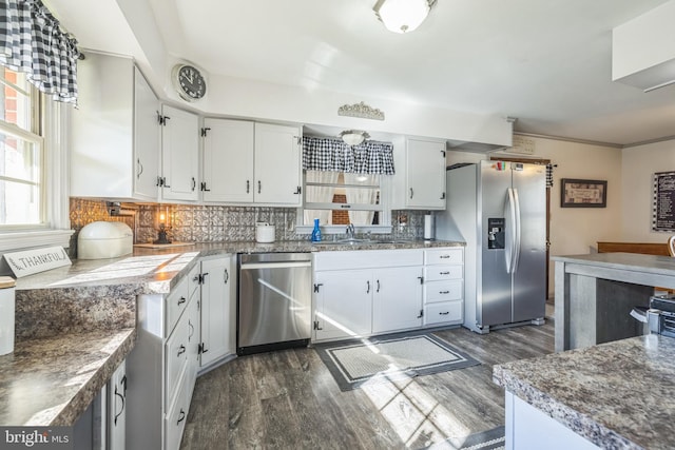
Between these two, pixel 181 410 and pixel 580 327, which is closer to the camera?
pixel 181 410

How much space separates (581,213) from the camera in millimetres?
4781

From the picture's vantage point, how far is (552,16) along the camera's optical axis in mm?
1899

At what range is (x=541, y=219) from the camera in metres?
3.39

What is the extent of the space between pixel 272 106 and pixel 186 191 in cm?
109

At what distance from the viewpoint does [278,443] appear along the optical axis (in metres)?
1.61

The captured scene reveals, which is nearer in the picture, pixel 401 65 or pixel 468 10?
pixel 468 10

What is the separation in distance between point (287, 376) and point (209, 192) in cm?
171

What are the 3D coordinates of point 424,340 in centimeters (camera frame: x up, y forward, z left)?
(-114, 296, -85)

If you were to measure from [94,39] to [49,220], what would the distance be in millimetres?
1026

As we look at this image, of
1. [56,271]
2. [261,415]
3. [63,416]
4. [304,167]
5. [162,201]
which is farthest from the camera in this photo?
[304,167]

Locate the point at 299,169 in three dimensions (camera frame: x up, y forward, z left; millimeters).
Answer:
(558, 3012, 384)

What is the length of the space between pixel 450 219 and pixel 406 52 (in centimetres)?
199

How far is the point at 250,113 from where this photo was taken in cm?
273

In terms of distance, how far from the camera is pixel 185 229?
2.95 metres

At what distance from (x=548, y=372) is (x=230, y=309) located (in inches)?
92.5

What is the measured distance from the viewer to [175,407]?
4.71 ft

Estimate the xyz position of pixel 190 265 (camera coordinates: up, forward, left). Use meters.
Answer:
(-0.23, 1.72, 0.84)

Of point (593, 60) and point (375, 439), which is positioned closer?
point (375, 439)

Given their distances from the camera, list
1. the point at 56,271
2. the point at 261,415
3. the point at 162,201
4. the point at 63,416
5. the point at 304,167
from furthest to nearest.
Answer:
the point at 304,167
the point at 162,201
the point at 261,415
the point at 56,271
the point at 63,416

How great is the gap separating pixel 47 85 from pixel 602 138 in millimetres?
6344

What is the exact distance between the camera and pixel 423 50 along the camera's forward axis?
2271 millimetres

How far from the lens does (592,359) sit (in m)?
0.69
